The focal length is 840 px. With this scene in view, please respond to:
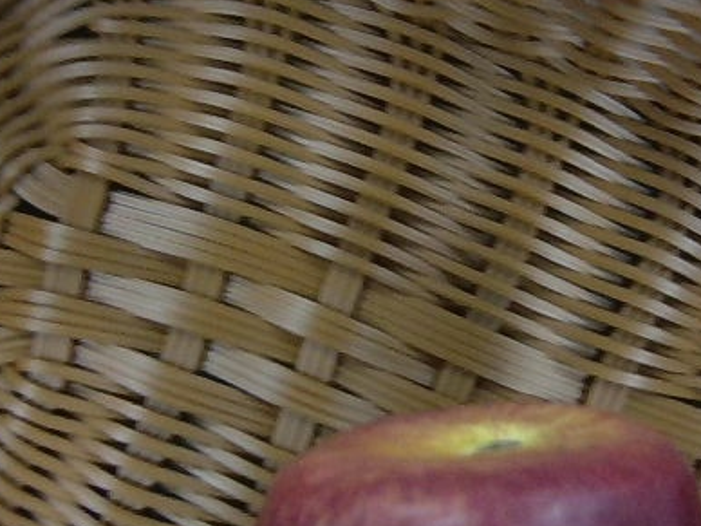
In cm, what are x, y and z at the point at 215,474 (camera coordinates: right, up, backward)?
(-3.2, -5.0, -20.3)

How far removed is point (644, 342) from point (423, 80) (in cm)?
8.3

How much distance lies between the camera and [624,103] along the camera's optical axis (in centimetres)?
20.1

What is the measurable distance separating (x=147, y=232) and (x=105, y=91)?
0.04 metres

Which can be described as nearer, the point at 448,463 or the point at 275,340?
the point at 448,463

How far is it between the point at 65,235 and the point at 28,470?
0.184 ft

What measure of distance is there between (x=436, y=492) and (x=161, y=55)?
0.13 m

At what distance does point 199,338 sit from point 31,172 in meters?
0.06

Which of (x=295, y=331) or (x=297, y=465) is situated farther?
(x=295, y=331)

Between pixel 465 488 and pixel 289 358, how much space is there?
90 millimetres

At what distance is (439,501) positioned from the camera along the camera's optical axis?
0.382ft

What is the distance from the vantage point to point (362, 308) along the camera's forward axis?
20.2 cm

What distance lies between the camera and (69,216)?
0.668 feet

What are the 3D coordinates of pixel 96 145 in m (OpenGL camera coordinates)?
(-0.060, 0.028, -0.203)

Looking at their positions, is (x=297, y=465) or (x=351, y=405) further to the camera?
(x=351, y=405)

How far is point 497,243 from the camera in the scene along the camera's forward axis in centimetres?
20.0

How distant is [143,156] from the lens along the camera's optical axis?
0.668ft

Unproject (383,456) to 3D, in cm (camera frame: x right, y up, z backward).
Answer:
(0.5, -3.0, -13.1)

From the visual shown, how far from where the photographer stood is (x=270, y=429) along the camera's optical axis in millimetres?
203

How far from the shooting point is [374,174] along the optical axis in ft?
0.66

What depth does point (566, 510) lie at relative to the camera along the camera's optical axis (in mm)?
115
